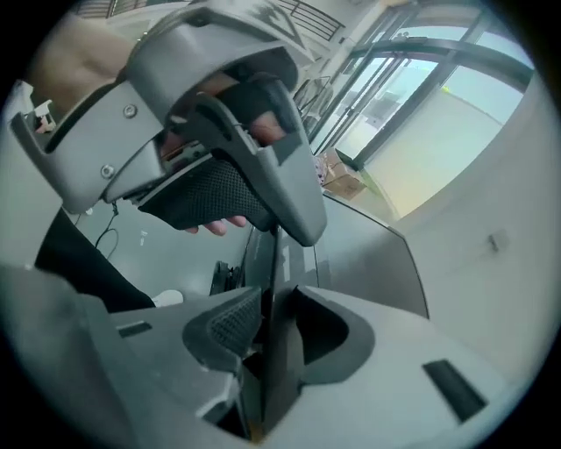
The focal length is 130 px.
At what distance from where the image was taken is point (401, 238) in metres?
0.323

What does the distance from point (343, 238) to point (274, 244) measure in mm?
104

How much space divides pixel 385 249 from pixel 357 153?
1.682 meters

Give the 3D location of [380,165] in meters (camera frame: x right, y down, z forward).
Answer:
(1.048, -0.589, 1.115)

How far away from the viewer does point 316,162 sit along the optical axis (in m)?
1.139

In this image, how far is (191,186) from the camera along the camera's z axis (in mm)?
92

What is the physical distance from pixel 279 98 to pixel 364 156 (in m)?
1.671

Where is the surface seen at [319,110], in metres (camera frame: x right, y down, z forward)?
(0.787, -2.217, 2.099)

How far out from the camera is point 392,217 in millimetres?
943

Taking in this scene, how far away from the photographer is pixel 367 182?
1246 mm

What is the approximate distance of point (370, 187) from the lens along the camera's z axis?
1.213 metres

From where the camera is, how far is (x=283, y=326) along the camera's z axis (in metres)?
0.073

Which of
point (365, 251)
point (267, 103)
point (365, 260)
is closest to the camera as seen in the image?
point (267, 103)

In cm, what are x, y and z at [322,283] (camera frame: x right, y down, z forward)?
(3.7, 5.3, 10.5)

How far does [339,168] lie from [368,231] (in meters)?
0.962

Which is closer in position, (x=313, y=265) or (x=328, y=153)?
(x=313, y=265)

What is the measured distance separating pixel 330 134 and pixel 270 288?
8.134ft

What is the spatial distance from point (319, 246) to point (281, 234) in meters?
0.041

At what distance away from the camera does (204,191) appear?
0.096 m

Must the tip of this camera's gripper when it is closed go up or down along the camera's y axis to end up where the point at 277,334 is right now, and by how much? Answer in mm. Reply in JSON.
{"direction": "down", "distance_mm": 18}

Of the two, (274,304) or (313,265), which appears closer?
(274,304)

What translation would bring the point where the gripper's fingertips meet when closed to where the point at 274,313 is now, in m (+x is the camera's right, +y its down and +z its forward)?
(0.004, 0.007, -0.030)

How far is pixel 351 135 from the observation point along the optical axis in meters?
1.534

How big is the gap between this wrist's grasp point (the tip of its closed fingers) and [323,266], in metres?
0.050

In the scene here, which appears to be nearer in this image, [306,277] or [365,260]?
[306,277]

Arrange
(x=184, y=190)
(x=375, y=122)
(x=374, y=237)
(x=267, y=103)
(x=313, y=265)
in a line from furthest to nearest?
(x=375, y=122) > (x=374, y=237) > (x=313, y=265) > (x=184, y=190) > (x=267, y=103)

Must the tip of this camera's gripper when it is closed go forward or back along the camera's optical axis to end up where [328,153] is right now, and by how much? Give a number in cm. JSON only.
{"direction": "forward", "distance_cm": 107.2}
